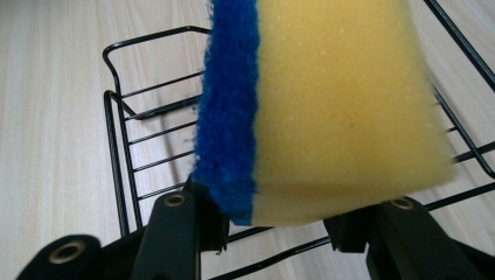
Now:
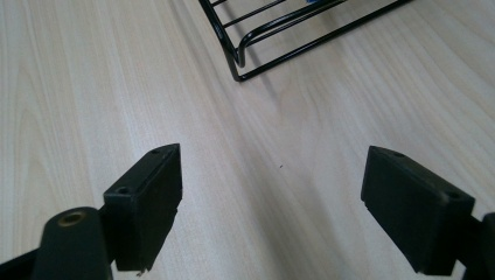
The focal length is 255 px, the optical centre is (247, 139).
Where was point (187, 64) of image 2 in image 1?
[119, 224]
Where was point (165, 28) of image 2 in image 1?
[106, 173]
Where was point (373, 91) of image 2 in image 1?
out of view
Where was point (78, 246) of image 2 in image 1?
on the gripper
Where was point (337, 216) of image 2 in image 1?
out of view
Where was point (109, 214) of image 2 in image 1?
on the gripper
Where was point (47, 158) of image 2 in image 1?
out of view
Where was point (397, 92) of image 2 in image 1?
out of view
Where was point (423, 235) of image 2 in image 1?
on the gripper
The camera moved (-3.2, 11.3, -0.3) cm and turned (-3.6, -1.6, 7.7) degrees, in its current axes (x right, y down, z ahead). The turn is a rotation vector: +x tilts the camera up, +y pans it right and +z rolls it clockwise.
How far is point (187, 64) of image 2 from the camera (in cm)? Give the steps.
Same point in image 1: (119, 224)
Lens distortion: small
With the camera's turn undone = (119, 224) rotated by (3.6, 1.6, -7.7) degrees = (141, 221)
Shift in y = 221 - 64 = 157 px
Pixels from centre = 221 - 139 = 82 px
Depth = (focal length * move down - pixels from centre * move ahead) / shift = (255 * 11.3 - 82 * (-0.3)) / 157 = (2881.5 - (-24.6)) / 157 = 2906.1 / 157 = 18.5 cm
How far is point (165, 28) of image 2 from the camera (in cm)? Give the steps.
Same point in image 1: (106, 173)
Lens distortion: small
With the camera's turn undone = (106, 173) rotated by (3.6, 1.6, -7.7) degrees = (121, 174)
Shift in y = 174 - 28 = 146 px
Pixels from centre = 174 - 139 = 35 px
Depth = (focal length * move down - pixels from centre * move ahead) / shift = (255 * 11.3 - 35 * (-0.3)) / 146 = (2881.5 - (-10.5)) / 146 = 2892 / 146 = 19.8 cm
